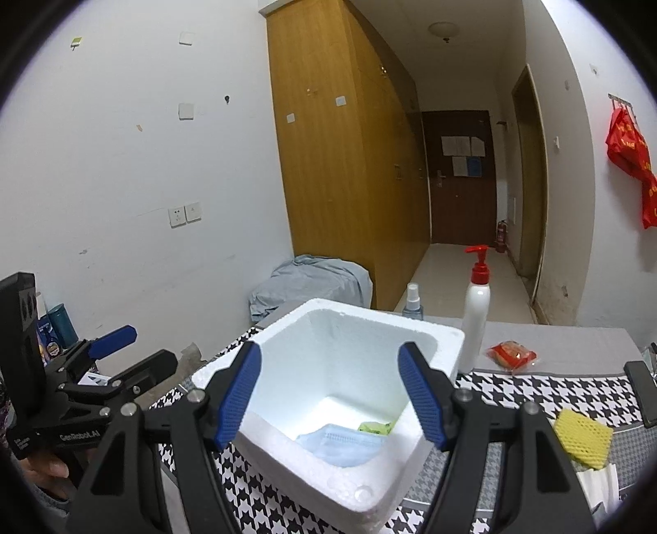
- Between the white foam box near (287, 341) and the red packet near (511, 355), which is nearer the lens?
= white foam box
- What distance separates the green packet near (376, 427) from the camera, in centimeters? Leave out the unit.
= 22.2
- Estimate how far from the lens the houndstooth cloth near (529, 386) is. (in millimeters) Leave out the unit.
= 271
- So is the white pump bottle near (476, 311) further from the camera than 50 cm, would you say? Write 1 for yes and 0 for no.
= 0
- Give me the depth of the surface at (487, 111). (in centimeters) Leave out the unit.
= 241.0
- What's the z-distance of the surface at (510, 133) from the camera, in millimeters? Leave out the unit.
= 2020
